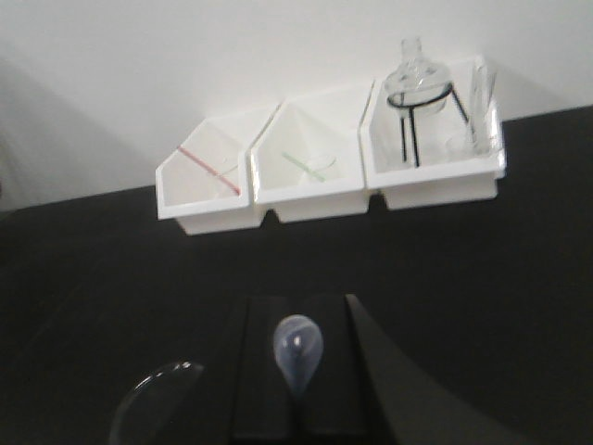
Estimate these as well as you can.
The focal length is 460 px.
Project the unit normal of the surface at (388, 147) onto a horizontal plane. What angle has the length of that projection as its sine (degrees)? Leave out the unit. 81
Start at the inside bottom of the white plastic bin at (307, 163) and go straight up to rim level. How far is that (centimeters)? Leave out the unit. 10.6
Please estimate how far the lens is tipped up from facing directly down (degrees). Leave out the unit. 59
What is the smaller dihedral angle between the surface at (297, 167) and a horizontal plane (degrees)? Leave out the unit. 84
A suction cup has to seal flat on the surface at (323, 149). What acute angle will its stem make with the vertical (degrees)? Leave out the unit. 63
